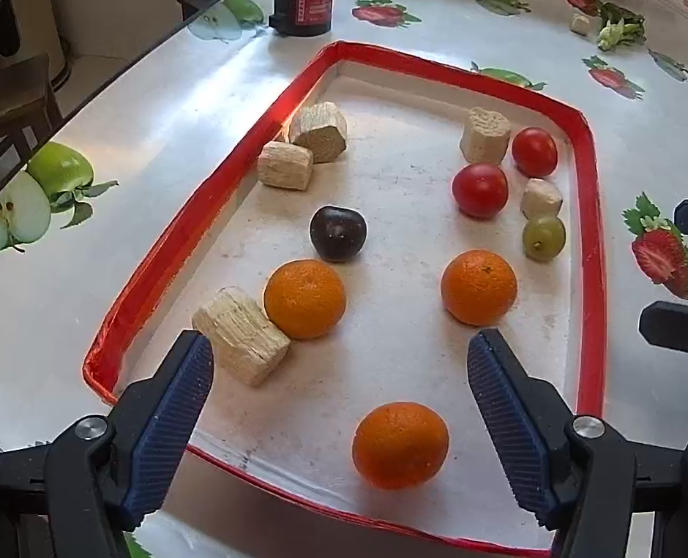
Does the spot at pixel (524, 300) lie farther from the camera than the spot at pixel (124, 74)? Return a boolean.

false

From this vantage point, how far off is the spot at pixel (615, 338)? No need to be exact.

approximately 0.22 m

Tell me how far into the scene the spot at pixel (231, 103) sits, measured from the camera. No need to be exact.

approximately 0.31 m

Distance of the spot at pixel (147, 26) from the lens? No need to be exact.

approximately 1.51 m

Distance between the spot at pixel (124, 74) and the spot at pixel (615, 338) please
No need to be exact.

approximately 0.37 m

